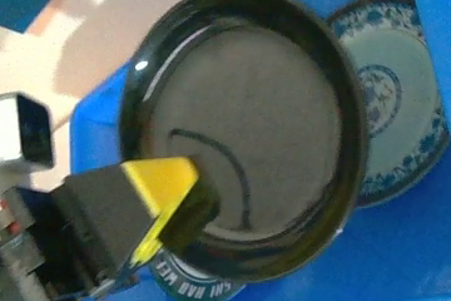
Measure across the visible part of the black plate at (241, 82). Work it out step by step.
Actual size ≈ 14.9 cm
Edge pixels: (182, 2), (311, 257)
Apparent size = √((311 - 182)² + (257 - 2)²) = 286 px
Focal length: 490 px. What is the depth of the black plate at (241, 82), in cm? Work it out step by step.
Depth = focal length × actual size / apparent size = 490 × 14.9 / 286 = 25.5 cm
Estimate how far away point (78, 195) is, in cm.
26.2
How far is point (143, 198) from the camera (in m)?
0.258
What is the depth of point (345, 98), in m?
0.224
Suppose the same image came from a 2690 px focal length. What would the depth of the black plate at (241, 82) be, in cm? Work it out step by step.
Depth = focal length × actual size / apparent size = 2690 × 14.9 / 286 = 140.1 cm
